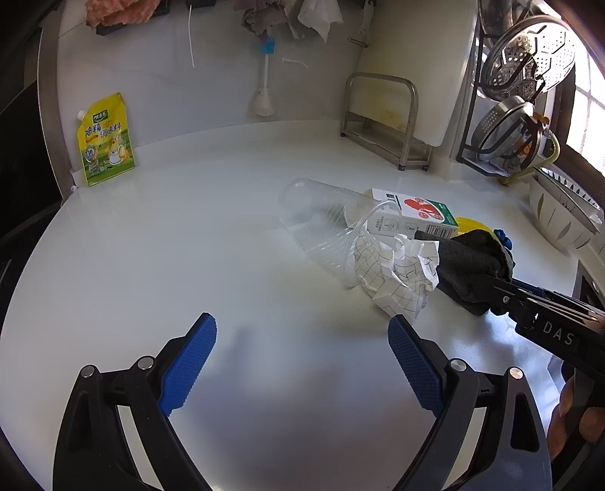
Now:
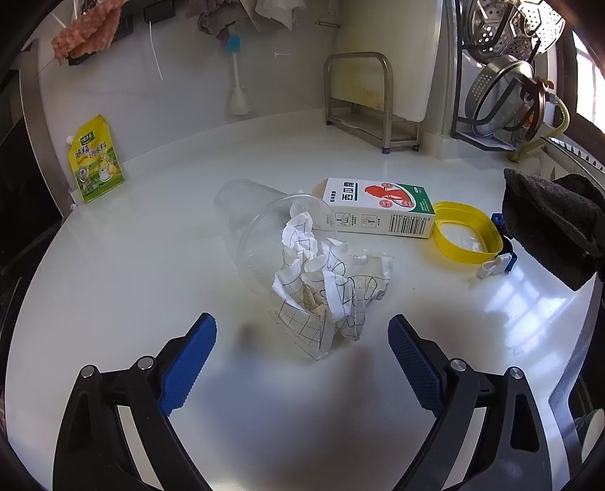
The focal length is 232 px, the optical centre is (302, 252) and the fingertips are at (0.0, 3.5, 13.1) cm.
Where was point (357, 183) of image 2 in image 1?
[396, 195]
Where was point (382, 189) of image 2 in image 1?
[416, 203]
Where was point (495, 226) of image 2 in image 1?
[499, 239]
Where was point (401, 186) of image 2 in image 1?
[430, 202]
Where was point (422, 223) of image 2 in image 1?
[449, 233]
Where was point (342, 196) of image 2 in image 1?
[388, 205]
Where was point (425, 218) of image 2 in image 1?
[451, 229]
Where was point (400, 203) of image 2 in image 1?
[433, 216]
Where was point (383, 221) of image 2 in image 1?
[420, 229]
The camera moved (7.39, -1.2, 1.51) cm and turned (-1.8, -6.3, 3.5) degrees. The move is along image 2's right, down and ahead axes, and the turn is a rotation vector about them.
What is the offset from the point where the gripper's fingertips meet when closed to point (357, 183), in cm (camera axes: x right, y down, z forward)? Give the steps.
Match in image 1: (396, 195)
Lens distortion: too large to triangulate
Depth ≈ 20.9 cm
Right of the camera ≈ 5.2 cm
Down from the camera ≈ -6.6 cm
Offset = (right, down, depth) - fingertips = (5.2, -6.6, 20.9) - (0.0, 3.5, 13.1) = (5.2, -10.1, 7.8) cm
Between the fingers? no
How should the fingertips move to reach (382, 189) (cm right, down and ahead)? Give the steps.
Match in image 1: (416, 203)
Lens distortion: too large to triangulate
Depth ≈ 19.9 cm
Right of the camera ≈ 7.3 cm
Down from the camera ≈ -5.8 cm
Offset = (right, down, depth) - fingertips = (7.3, -5.8, 19.9) - (0.0, 3.5, 13.1) = (7.3, -9.3, 6.8) cm
Between the fingers? no
